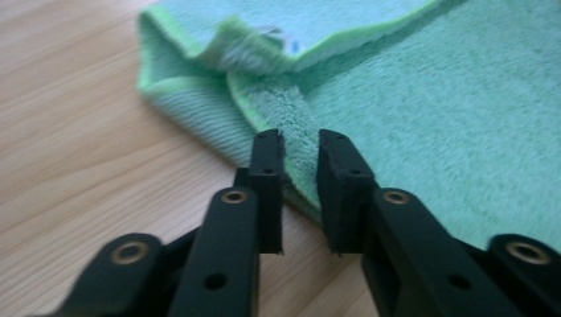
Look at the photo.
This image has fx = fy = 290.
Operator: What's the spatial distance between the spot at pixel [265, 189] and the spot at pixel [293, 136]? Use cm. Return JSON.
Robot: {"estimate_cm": 3.8}
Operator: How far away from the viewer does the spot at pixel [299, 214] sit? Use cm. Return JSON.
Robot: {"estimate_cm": 11.4}
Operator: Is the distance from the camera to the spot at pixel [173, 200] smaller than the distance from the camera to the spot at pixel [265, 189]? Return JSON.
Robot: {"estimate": false}
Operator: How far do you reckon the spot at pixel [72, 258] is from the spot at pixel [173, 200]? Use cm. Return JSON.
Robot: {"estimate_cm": 4.3}
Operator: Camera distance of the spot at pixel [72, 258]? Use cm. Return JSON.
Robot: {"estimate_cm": 11.1}
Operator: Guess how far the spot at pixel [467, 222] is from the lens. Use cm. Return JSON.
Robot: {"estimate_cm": 10.4}
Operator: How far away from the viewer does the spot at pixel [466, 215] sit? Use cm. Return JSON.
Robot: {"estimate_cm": 10.5}
